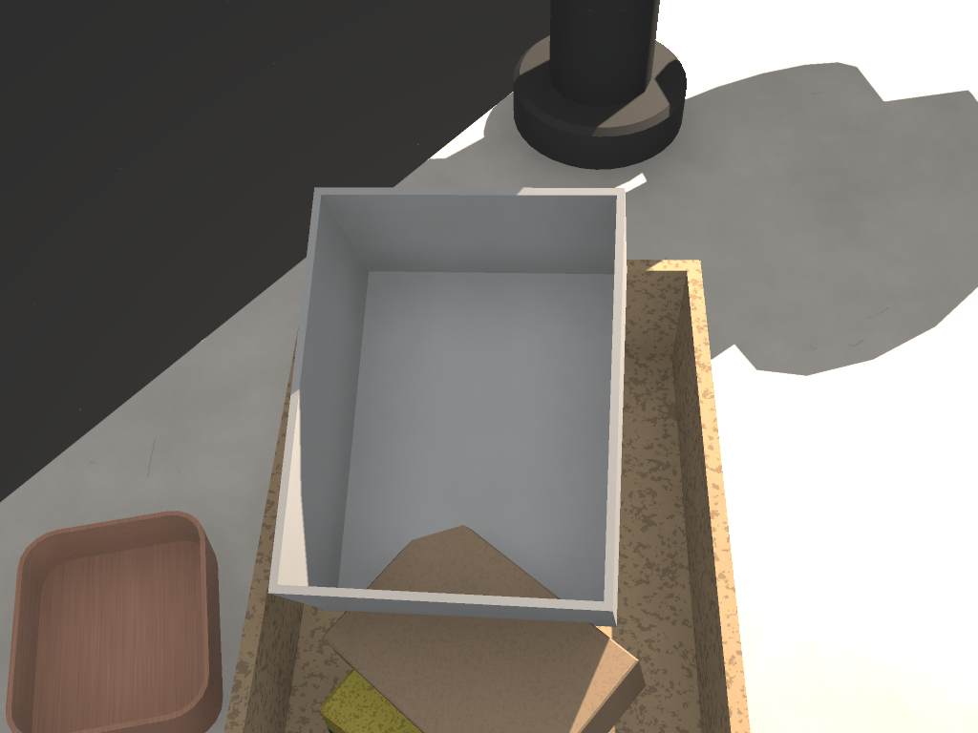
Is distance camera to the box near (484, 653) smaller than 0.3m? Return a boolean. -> false
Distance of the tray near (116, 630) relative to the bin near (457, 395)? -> 0.199m
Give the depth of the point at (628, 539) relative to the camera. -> 0.554m
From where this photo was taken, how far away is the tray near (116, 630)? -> 0.531m
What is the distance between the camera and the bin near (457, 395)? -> 0.507m
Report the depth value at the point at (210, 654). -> 0.500m
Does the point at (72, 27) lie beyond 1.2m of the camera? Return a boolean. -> true
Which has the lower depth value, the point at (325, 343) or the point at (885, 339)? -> the point at (325, 343)
